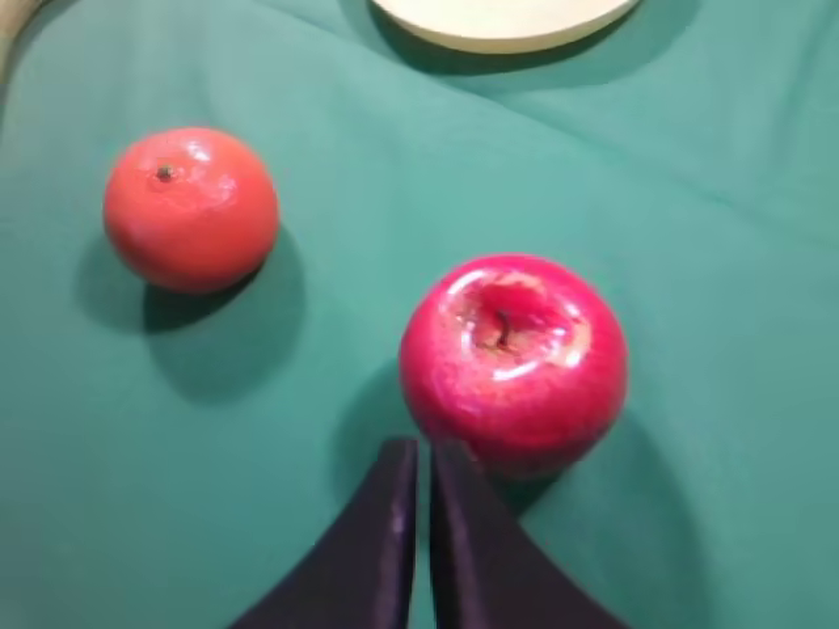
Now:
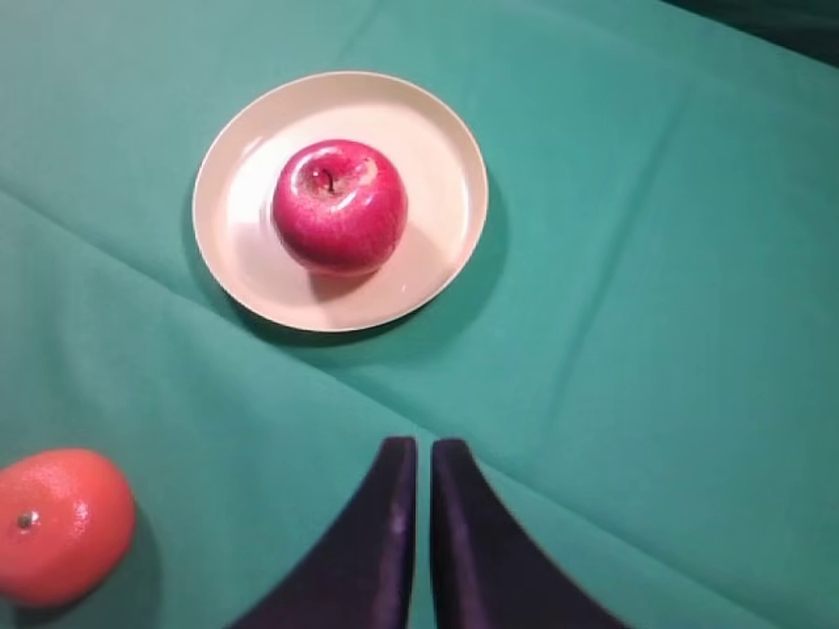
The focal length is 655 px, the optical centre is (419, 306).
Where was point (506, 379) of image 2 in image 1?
[714, 102]
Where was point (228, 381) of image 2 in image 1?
[379, 111]
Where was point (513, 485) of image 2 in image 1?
[726, 209]
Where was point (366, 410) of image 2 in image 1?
[538, 135]
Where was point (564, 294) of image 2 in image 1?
[785, 16]
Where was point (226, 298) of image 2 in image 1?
[377, 33]
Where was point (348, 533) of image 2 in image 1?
on the gripper
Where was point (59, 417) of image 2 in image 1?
hidden
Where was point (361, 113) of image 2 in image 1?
out of view
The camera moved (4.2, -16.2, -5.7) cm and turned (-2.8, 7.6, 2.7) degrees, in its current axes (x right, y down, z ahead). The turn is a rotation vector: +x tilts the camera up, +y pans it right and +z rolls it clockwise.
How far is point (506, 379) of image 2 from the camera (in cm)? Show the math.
In image 1: (714, 102)
Lens distortion: small
With the camera's turn undone = (714, 102) rotated by (2.8, -7.6, -2.7) degrees = (609, 66)
Shift in y = 66 - 379 = -313 px
Pixels from centre = 66 - 306 = -240 px
Depth = (focal length * move down - pixels from centre * move ahead) / shift = (655 * (-16.2) - (-240) * (-5.7)) / (-313) = (-10611 - 1368) / (-313) = -11979 / (-313) = 38.3 cm
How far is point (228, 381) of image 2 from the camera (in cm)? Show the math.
In image 1: (379, 111)
Lens distortion: small
With the camera's turn undone = (379, 111) rotated by (2.8, -7.6, -2.7) degrees = (279, 76)
Shift in y = 76 - 381 = -305 px
Pixels from centre = 76 - 306 = -230 px
Depth = (focal length * move down - pixels from centre * move ahead) / shift = (655 * (-16.2) - (-230) * (-5.7)) / (-305) = (-10611 - 1311) / (-305) = -11922 / (-305) = 39.1 cm
